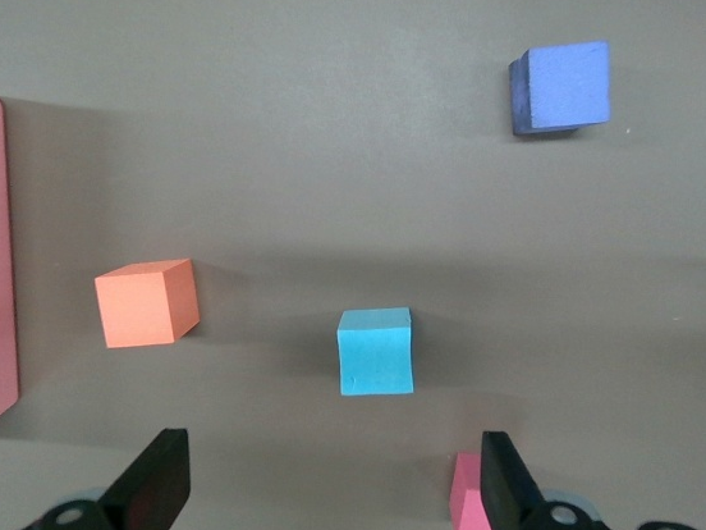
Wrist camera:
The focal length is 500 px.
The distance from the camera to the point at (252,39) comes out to 42.7 centimetres.
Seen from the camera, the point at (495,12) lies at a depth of 40.8 centimetres.
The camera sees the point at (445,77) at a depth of 42.1 centimetres.
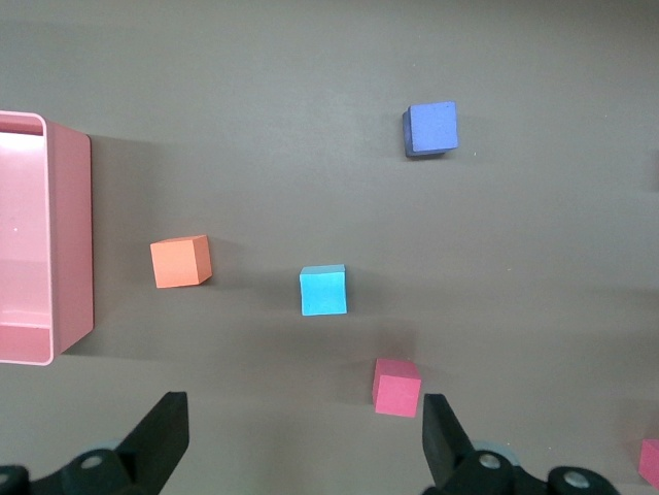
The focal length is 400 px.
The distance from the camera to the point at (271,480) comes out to 65.9 centimetres.
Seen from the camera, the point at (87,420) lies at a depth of 64.9 centimetres.
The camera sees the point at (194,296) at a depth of 61.4 centimetres.
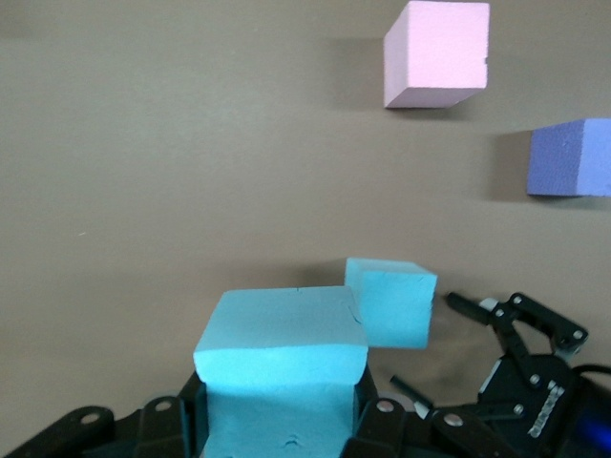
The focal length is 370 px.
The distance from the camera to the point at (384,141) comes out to 32.9 centimetres.
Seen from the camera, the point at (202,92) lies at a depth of 31.3 centimetres.
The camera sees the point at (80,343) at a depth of 33.1 centimetres.
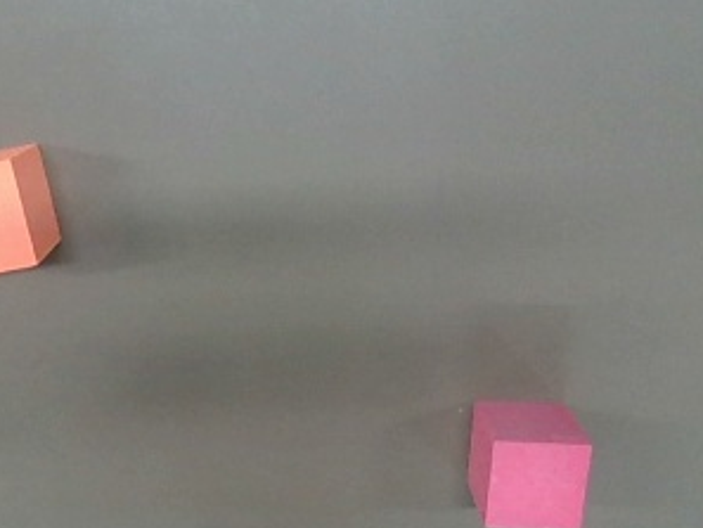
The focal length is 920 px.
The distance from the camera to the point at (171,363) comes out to 58.8 centimetres.
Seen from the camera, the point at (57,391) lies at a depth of 58.8 centimetres.
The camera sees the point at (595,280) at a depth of 59.2 centimetres.
